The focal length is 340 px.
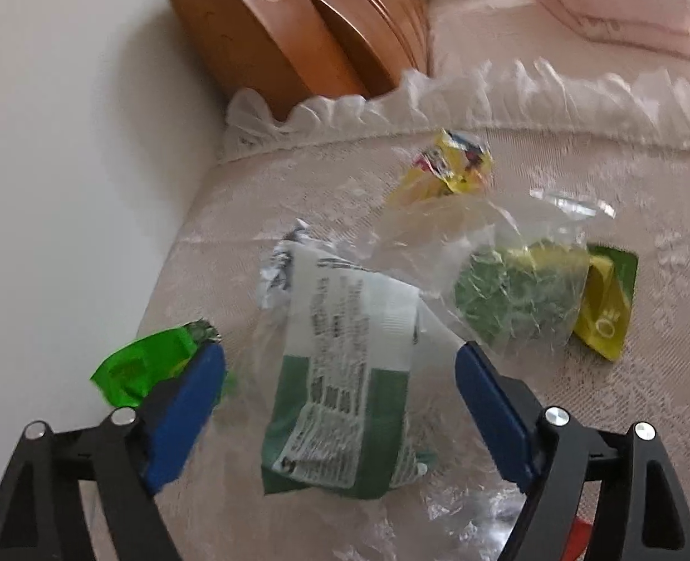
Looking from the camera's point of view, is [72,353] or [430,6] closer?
[72,353]

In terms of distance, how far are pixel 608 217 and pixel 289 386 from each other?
218 mm

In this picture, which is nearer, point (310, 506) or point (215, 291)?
point (310, 506)

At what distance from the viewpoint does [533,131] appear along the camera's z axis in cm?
22.7

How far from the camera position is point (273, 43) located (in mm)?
267

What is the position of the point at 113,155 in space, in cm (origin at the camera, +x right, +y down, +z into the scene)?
(-20.3, -10.7, 23.7)

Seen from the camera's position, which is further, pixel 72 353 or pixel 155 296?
pixel 155 296

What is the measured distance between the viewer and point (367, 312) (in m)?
0.120

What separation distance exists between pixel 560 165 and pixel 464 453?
204 mm

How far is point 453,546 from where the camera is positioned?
0.124 m

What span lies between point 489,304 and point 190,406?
5.17 inches

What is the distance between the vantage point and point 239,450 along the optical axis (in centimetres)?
18.5

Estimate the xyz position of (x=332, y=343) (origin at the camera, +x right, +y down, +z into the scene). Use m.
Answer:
(-0.004, 0.023, 0.122)

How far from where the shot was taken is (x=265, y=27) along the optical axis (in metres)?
0.253

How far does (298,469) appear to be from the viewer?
110 millimetres

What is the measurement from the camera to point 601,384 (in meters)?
0.137

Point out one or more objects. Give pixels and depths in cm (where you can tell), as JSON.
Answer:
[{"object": "folded pink quilt", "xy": [618, 10]}, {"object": "white wall", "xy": [39, 149]}, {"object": "clear plastic bag", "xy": [502, 255]}, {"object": "bright green wrapper", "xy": [145, 366], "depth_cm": 19.0}, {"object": "yellow cartoon packet", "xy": [457, 166], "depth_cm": 19.9}]

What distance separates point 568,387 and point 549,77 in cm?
25.6
